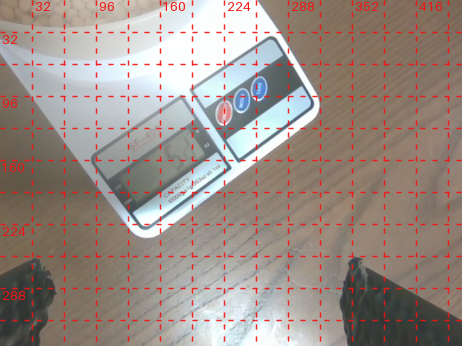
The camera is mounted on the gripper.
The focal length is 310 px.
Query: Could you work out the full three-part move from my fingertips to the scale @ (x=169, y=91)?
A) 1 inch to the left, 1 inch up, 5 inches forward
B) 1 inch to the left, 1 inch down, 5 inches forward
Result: A
